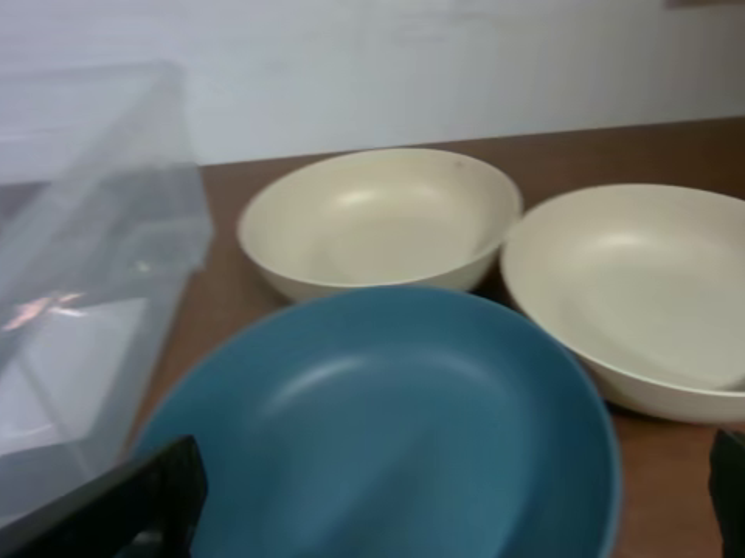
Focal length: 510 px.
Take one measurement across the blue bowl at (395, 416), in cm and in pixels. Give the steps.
Physical span ≈ 19.6 cm
Edge pixels: (149, 422), (609, 422)
Apparent span = 609 − 149 = 460 px
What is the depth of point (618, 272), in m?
0.367
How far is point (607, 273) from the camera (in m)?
0.366
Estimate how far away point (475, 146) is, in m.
0.572
